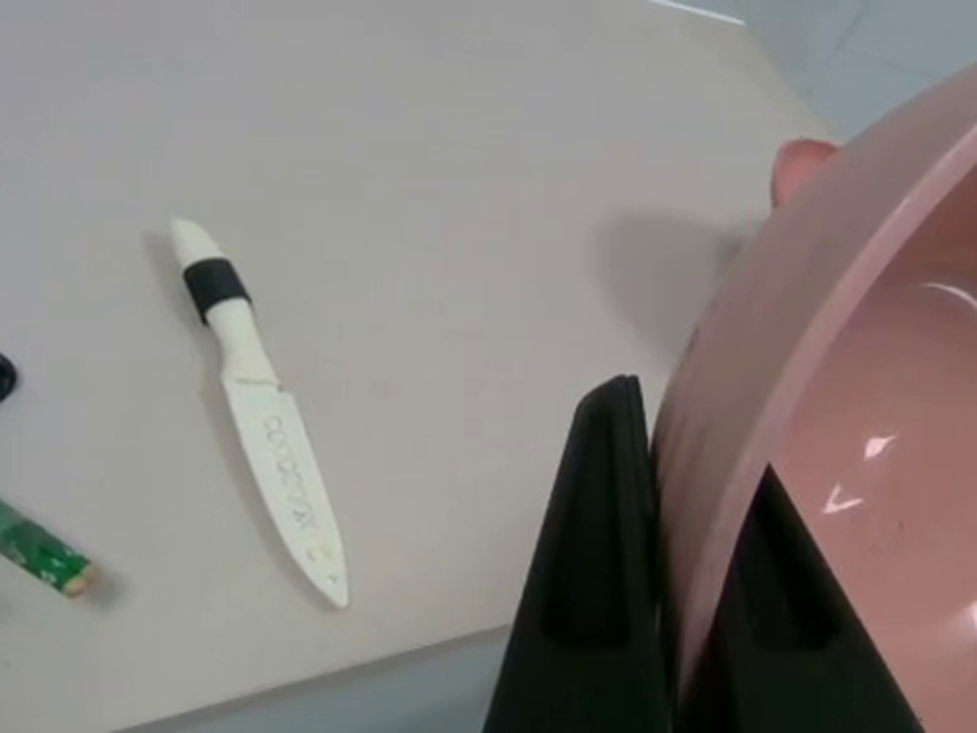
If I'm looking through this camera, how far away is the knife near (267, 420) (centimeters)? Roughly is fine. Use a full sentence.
The knife near (267, 420) lies at roughly 35 cm from the camera.

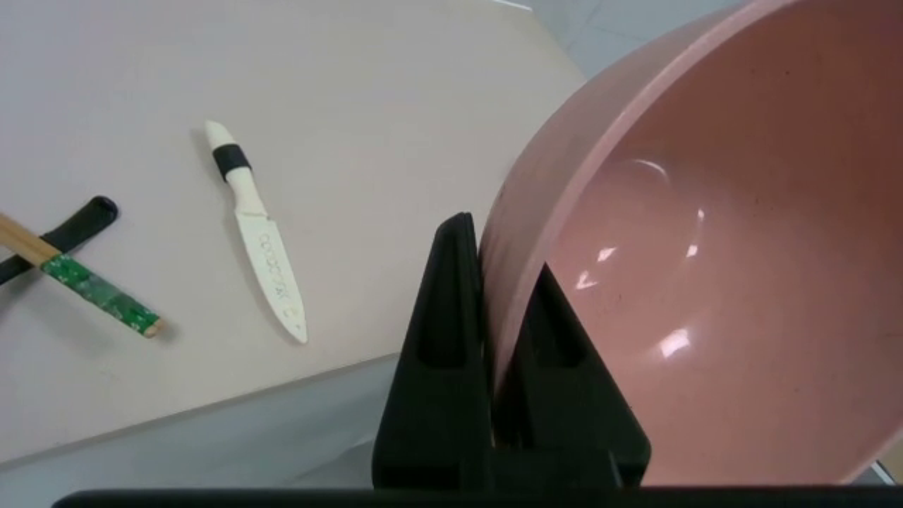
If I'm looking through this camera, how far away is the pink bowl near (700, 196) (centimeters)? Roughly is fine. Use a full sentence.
The pink bowl near (700, 196) lies at roughly 16 cm from the camera.

